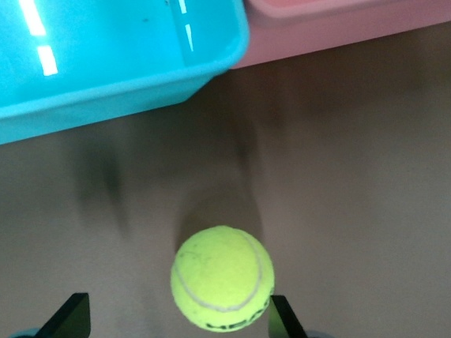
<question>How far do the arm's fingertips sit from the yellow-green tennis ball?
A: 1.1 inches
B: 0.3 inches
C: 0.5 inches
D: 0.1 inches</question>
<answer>A</answer>
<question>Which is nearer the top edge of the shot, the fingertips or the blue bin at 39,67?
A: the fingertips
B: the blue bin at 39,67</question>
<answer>B</answer>
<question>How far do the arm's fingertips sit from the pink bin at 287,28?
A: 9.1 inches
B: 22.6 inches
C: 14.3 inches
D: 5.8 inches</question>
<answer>D</answer>
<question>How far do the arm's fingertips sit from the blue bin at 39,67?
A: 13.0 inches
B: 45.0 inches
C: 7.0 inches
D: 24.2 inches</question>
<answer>C</answer>
